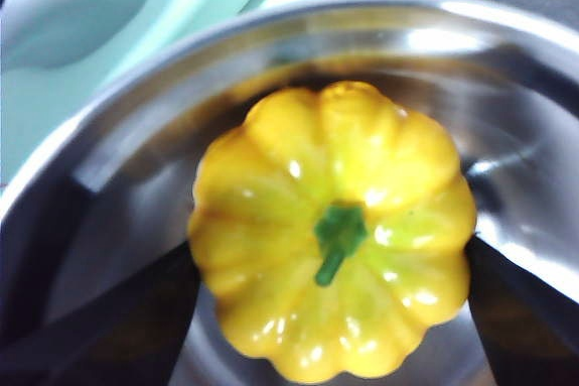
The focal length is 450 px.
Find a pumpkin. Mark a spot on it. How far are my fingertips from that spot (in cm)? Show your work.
Where the fingertips would meet: at (333, 251), depth: about 12.3 cm
Pumpkin: at (337, 229), depth: about 9.6 cm
Forward = object depth - fingertip depth = 9.6 - 12.3 = -2.7 cm
Right of the fingertips: about 0.1 cm
Down from the fingertips: about -1.1 cm
Distance = sqrt(forward^2 + right^2 + down^2) = sqrt((-2.7)^2 + 0.1^2 + (-1.1)^2) = 2.9 cm
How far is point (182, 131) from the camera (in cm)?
11.7
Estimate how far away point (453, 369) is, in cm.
17.1
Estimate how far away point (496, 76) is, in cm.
11.3
